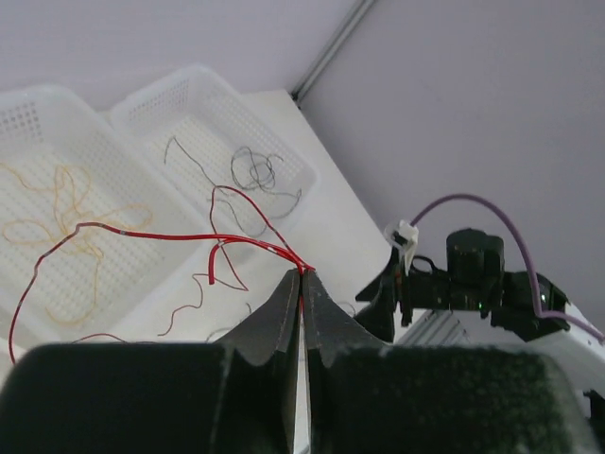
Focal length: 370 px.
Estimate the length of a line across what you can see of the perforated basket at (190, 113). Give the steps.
Physical span ≈ 35.4 cm
Edge pixels: (149, 85), (291, 223)
Span in the image = √((291 - 149)² + (223 - 85)²) = 198 px
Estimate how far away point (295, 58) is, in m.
0.928
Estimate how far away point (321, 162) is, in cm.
97.9
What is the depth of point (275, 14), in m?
0.744
